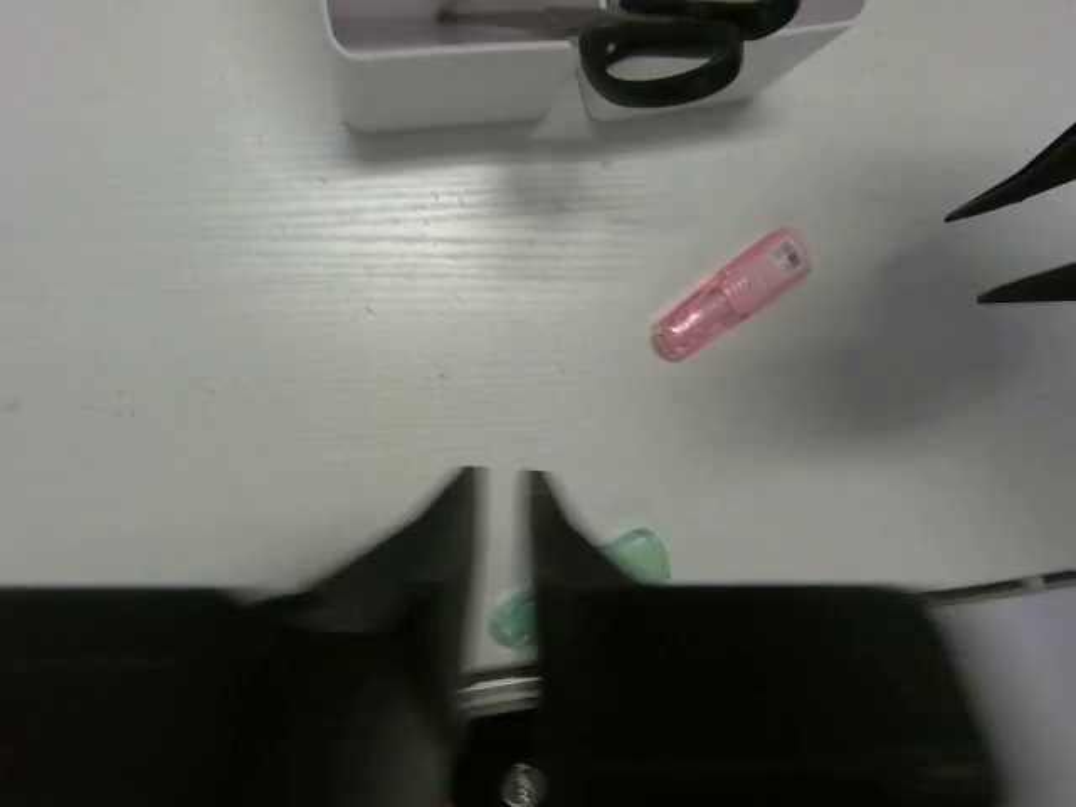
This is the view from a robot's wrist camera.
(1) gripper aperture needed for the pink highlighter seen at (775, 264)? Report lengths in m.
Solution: It's about 0.027 m across.
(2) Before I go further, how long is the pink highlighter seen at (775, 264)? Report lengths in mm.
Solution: Roughly 90 mm at its longest.
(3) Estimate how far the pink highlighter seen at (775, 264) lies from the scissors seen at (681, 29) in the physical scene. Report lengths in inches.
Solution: Just about 6.0 in.
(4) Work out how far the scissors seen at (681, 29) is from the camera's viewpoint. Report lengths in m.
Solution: Around 0.186 m.
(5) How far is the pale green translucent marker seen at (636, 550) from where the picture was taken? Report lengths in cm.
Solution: That's 9.6 cm.
